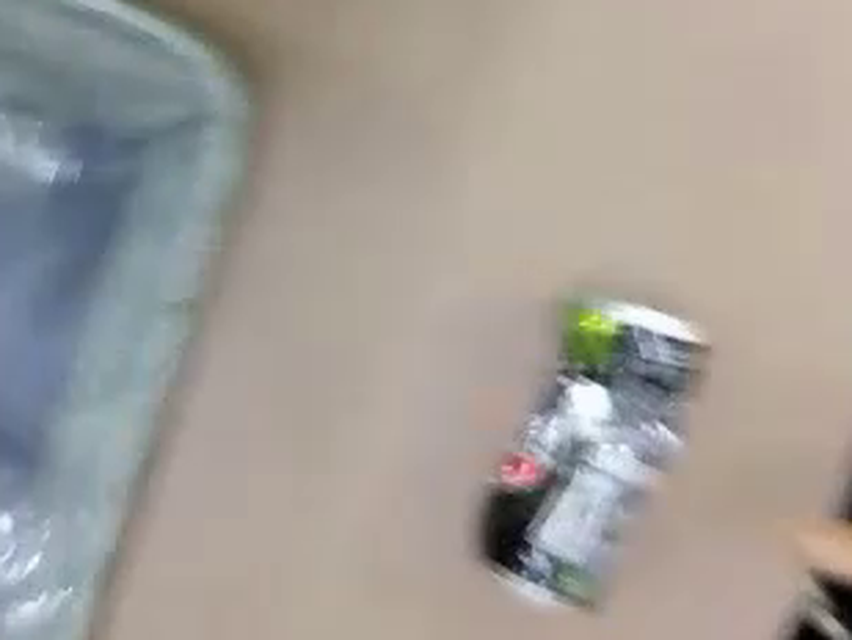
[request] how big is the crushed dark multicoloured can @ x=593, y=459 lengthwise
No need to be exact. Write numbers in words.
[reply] One hundred twelve millimetres.
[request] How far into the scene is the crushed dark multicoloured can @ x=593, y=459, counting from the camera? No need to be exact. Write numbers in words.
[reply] Three hundred forty-two millimetres.
